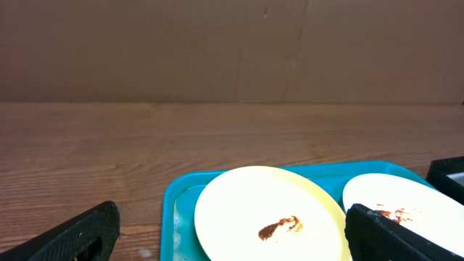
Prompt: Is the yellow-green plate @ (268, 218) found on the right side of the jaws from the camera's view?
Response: Yep.

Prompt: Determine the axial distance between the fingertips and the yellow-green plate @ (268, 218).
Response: 14.8cm.

